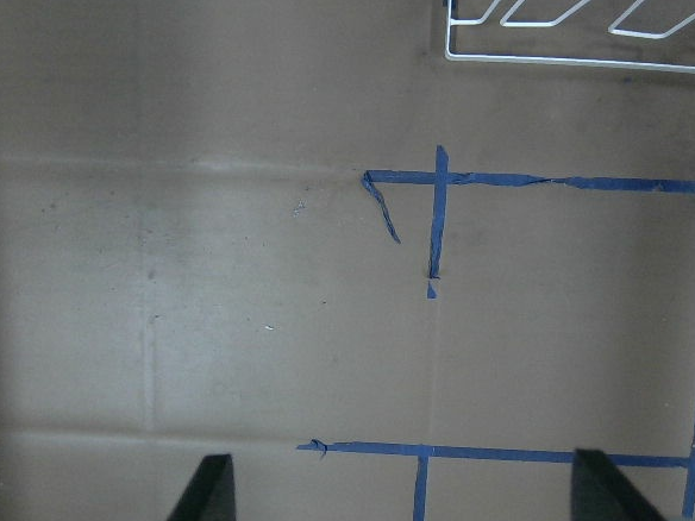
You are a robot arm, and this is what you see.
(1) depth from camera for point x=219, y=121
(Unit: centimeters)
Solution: 46.3 centimeters
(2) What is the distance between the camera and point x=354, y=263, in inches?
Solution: 18.6 inches
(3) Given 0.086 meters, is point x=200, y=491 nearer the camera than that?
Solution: Nope
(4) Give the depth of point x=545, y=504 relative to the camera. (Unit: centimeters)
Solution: 49.5 centimeters
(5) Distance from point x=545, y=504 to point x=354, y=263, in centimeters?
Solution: 28.0 centimeters
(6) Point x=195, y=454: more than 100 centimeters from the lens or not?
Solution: Nope
